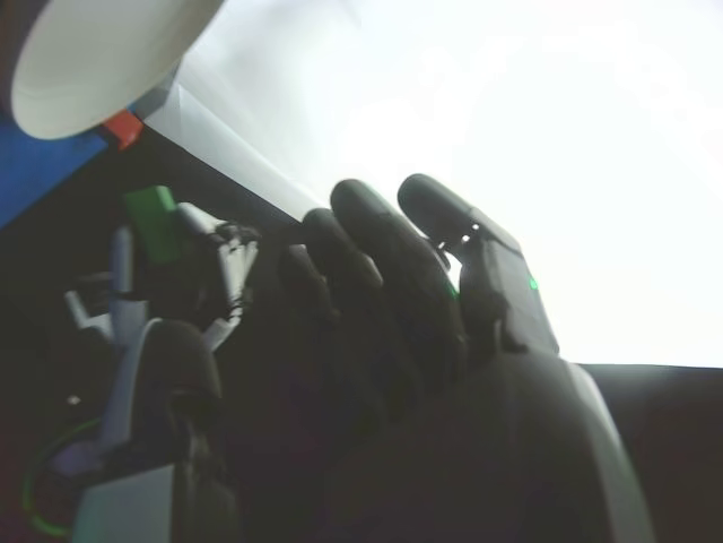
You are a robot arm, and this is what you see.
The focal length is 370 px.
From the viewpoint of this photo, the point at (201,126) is 44.4 centimeters away.
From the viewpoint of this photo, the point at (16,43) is 13.9 centimeters away.
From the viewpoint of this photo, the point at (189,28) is 26.6 centimeters away.
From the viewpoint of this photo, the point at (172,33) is 26.4 centimeters away.
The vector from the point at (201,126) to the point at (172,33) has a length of 19.3 centimeters.
